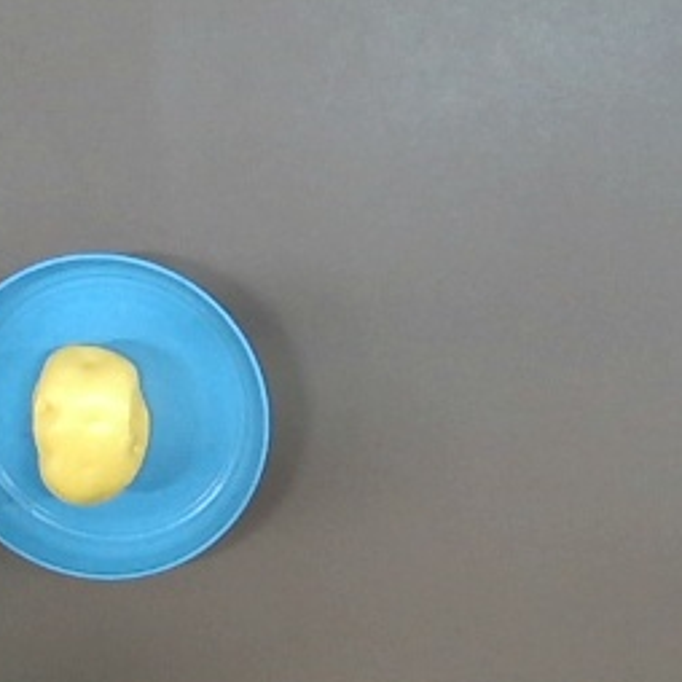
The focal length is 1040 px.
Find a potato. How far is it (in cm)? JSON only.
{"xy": [92, 425], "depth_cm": 58.3}
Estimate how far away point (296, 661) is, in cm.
66.6
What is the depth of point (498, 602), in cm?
65.8
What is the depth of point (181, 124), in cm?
60.6
